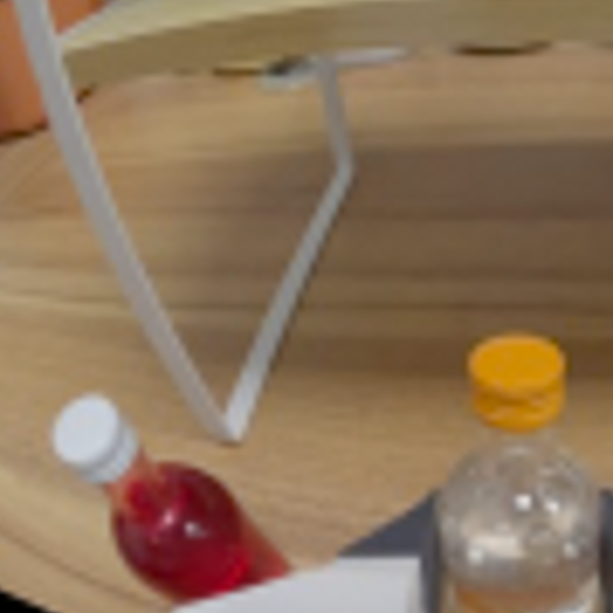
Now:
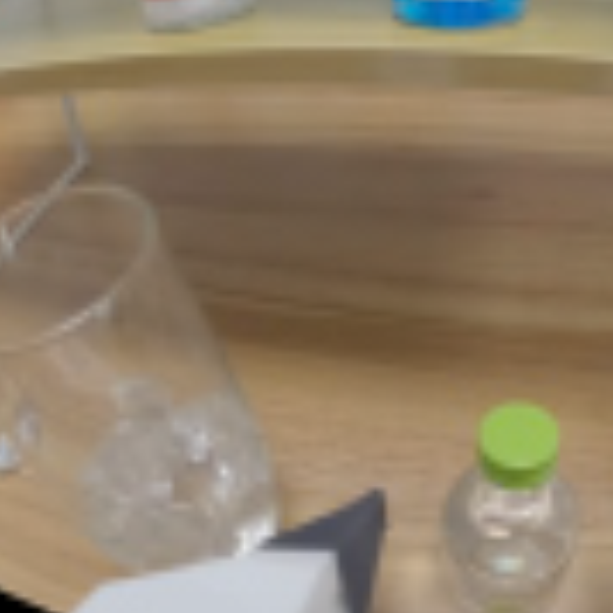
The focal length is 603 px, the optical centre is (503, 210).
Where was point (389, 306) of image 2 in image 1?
out of view
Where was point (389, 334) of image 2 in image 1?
out of view
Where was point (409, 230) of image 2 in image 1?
out of view
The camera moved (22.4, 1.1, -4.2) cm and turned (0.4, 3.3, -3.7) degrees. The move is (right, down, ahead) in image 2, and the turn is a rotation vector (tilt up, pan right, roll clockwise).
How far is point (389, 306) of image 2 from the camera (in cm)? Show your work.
Match in image 1: out of view, so can't triangulate
Estimated depth ~ 29.5 cm
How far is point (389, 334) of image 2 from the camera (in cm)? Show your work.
Match in image 1: out of view, so can't triangulate
Estimated depth ~ 27.9 cm
